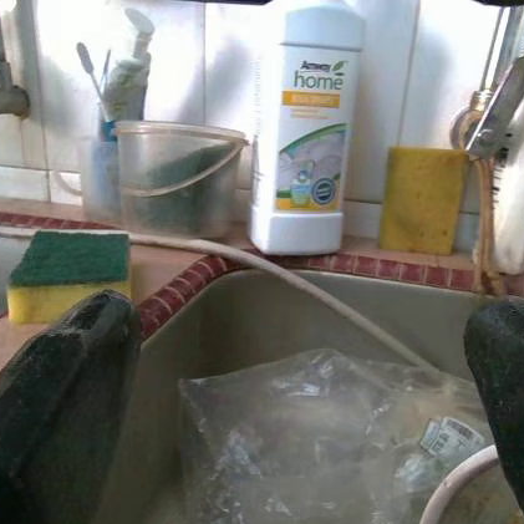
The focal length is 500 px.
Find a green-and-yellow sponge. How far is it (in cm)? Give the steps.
Location: (65, 266)
Edge pixels: (10, 277), (128, 277)
Size in pixels = 128 - 10 = 118 px
True size ≈ 6.6 cm
Depth = focal length * true size / size in pixels = 500 * 6.6 / 118 = 28.0 cm
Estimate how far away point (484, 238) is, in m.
0.399
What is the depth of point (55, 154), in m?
0.559
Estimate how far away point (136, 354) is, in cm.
9.7
